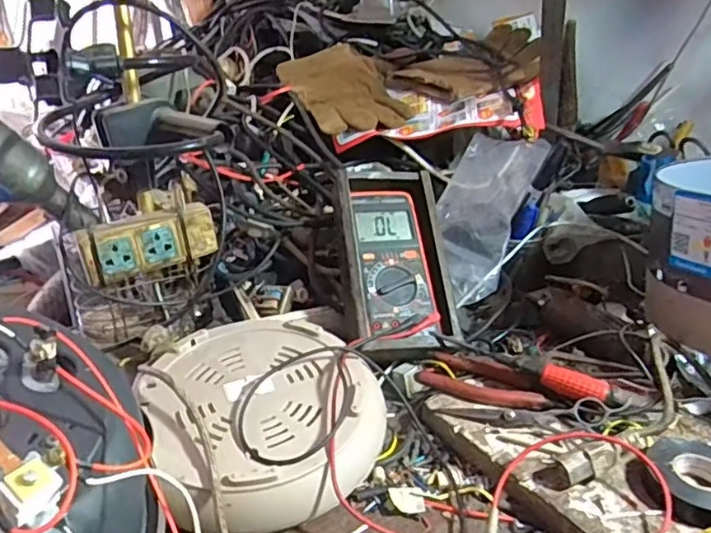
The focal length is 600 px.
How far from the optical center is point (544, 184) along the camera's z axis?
0.696m

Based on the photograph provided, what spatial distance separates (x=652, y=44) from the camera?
934mm

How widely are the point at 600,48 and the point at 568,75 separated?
0.264 m

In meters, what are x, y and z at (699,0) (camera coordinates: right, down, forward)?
(0.468, -0.362, 0.828)

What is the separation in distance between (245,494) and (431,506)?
14.7 centimetres

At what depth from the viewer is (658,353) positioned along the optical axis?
0.518 meters

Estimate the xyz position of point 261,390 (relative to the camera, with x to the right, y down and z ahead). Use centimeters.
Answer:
(-8.1, 10.6, 51.6)

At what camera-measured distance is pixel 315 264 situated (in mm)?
689

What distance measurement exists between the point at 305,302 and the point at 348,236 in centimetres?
9.4

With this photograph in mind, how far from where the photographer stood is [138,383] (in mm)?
526

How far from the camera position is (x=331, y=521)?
45.6cm

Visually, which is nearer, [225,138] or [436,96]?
[225,138]

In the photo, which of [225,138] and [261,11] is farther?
[261,11]

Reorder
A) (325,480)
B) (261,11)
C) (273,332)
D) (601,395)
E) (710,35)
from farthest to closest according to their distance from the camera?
1. (261,11)
2. (710,35)
3. (273,332)
4. (601,395)
5. (325,480)

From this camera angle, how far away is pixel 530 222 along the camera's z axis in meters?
0.702

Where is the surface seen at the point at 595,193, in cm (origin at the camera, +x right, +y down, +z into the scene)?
(34.0, -10.4, 86.1)

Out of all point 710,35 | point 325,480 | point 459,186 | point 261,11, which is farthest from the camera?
point 261,11

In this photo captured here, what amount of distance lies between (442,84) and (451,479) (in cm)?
56.3

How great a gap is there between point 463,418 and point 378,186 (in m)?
0.274

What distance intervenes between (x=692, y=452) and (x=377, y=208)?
370 millimetres

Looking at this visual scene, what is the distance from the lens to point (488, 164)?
0.746 meters

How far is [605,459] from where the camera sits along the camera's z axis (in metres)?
0.452

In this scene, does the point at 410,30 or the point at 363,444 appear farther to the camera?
the point at 410,30
